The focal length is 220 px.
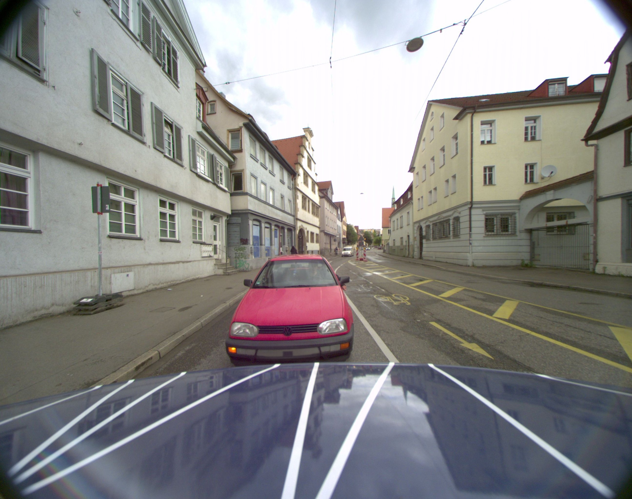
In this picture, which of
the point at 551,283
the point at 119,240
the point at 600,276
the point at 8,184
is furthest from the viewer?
the point at 600,276

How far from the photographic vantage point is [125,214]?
22.8ft

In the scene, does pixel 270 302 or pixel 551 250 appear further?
pixel 551 250

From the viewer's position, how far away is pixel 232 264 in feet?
47.3

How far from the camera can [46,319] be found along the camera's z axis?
463 cm

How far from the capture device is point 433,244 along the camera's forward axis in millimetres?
21707

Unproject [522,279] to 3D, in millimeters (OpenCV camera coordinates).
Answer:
(9835, 1316, 10632)

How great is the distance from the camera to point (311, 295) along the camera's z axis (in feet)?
11.6

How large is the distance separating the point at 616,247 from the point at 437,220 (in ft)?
37.4

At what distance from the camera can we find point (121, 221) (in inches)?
263

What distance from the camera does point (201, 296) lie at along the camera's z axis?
7.40 m

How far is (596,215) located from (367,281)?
1132cm

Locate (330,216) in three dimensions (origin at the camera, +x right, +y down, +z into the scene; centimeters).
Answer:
(254, -661, 4175)

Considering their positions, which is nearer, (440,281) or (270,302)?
(270,302)

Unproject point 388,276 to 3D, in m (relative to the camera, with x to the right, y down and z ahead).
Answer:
(3.94, 1.37, 12.27)

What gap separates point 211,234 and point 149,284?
4829mm

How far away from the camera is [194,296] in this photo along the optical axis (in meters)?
7.47

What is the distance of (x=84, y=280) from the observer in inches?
212

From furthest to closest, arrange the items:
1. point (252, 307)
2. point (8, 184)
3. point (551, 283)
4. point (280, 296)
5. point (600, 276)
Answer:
point (600, 276)
point (551, 283)
point (8, 184)
point (280, 296)
point (252, 307)

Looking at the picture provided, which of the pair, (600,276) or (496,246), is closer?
(600,276)

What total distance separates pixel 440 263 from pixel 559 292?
11.2 meters

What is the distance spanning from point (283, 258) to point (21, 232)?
16.7 metres

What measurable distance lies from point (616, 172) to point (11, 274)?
2017 centimetres
